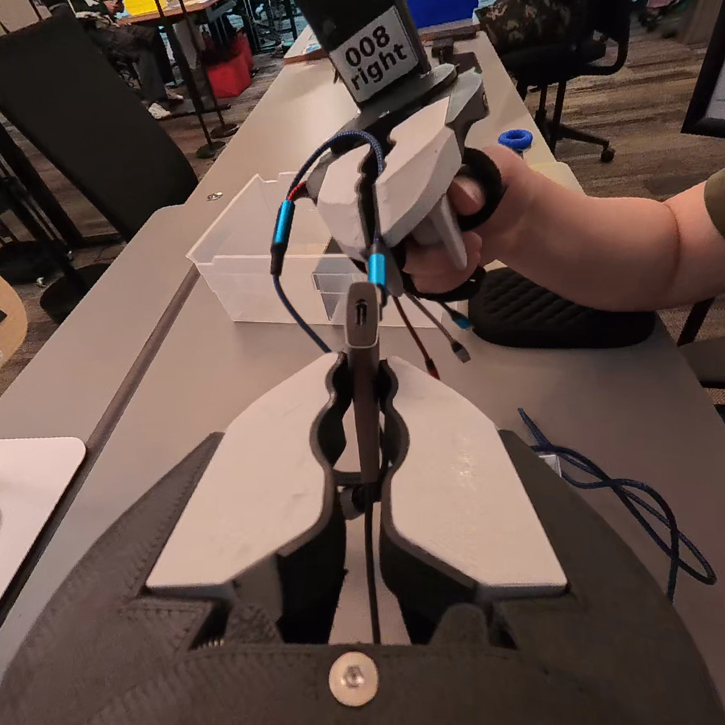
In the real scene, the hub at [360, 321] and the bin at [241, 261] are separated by 38 cm, point to point.
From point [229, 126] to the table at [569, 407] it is 391 cm.
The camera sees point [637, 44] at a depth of 351 cm.
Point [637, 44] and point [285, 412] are 481 cm apart.
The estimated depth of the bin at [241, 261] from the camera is 45 cm.
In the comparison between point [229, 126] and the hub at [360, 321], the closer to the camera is the hub at [360, 321].
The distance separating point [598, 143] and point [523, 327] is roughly 227 cm.
